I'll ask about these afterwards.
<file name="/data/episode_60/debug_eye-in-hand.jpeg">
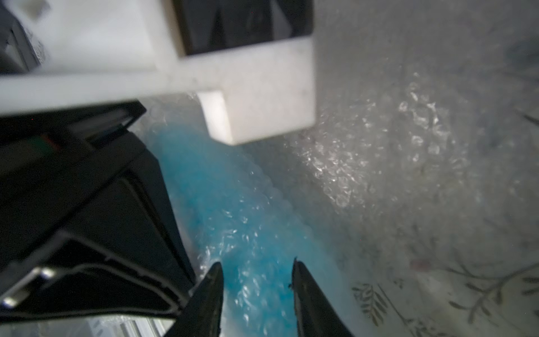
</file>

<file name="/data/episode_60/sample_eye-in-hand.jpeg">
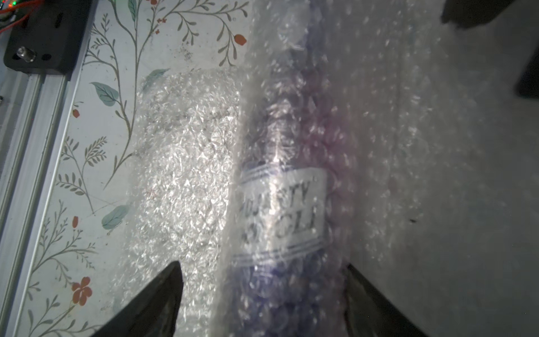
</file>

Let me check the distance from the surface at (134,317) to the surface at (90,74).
Estimated: 197 mm.

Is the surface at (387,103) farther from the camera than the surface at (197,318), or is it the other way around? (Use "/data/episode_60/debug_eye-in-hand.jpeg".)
The surface at (387,103) is farther.

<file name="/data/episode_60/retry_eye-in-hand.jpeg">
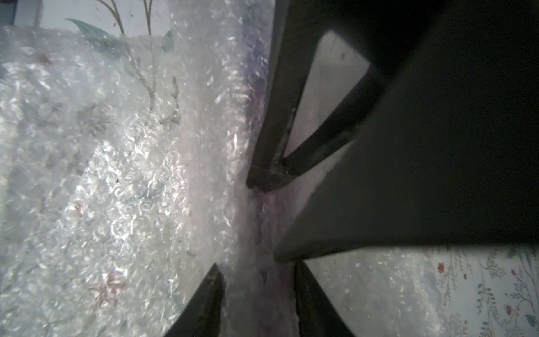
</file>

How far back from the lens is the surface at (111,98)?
Estimated at 123 mm.

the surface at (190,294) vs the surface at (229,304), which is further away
Probably the surface at (190,294).

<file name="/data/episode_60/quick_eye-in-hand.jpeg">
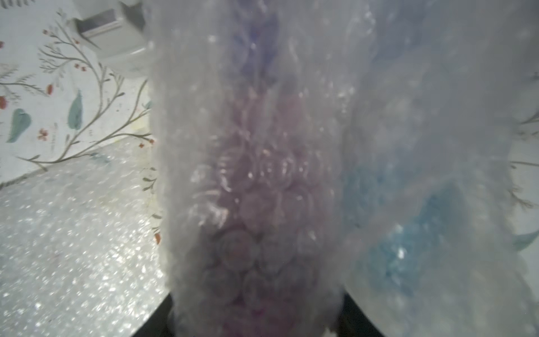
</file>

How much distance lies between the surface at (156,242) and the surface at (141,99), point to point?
That's roughly 112 mm.

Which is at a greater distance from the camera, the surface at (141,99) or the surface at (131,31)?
That's the surface at (141,99).

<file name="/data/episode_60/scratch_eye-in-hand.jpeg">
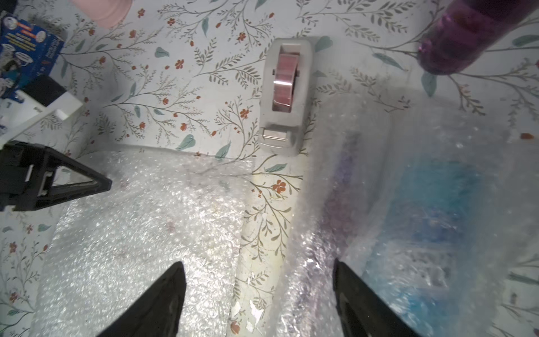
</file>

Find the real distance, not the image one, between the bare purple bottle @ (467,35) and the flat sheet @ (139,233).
That's roughly 428 mm.

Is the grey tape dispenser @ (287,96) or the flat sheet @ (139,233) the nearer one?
The grey tape dispenser, it seems.

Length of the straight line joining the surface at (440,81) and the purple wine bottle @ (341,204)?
They're about 186 mm apart.

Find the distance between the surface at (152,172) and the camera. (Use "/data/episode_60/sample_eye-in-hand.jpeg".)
Roughly 147 mm from the viewpoint.

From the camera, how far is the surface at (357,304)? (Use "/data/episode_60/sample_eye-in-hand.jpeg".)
It's about 74 mm away.

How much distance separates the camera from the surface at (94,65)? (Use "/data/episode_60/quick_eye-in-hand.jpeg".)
It's roughly 158 mm from the lens.

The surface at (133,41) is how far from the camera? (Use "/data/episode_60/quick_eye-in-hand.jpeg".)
The depth is 119 mm.

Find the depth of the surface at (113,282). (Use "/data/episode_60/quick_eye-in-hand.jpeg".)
167 mm.

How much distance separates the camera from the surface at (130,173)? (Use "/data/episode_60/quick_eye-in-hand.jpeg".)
I'd say 160 mm.

